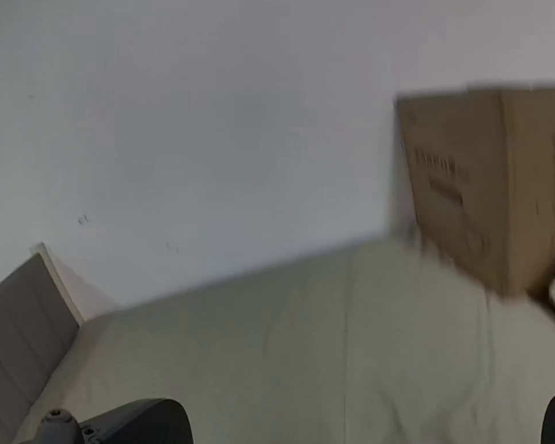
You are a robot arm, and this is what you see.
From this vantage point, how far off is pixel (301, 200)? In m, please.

1.163

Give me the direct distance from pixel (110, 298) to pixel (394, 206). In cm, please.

122.4

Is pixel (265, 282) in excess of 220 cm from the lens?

No.

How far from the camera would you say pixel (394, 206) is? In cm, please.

116.6

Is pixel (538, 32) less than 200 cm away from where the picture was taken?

Yes.

